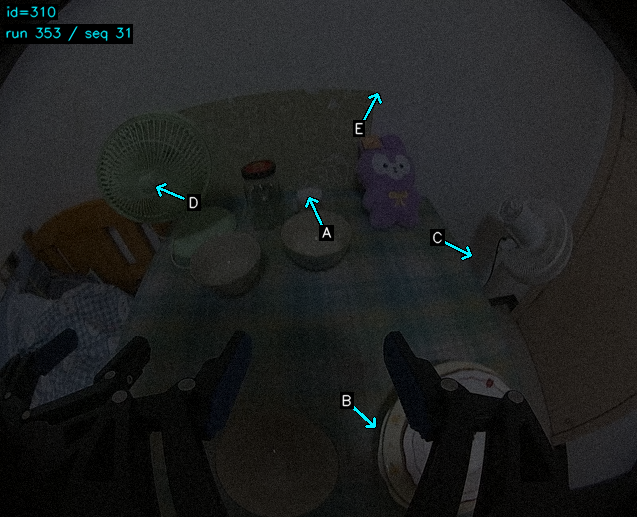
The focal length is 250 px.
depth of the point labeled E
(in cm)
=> The range from the camera to the point labeled E is 43.1 cm.
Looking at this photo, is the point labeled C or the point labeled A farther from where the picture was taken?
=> Of the point labeled C and the point labeled A, the one with the larger depth is the point labeled C.
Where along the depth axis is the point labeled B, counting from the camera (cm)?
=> The camera sees the point labeled B at a depth of 26.7 cm.
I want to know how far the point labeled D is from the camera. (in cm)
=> The camera is separated from the point labeled D by 31.4 cm.
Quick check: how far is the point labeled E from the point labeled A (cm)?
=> The point labeled E and the point labeled A sit about 29.5 cm from each other.
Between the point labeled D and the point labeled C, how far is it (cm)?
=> A string stretched from the point labeled C to the point labeled D would measure 101.0 cm.
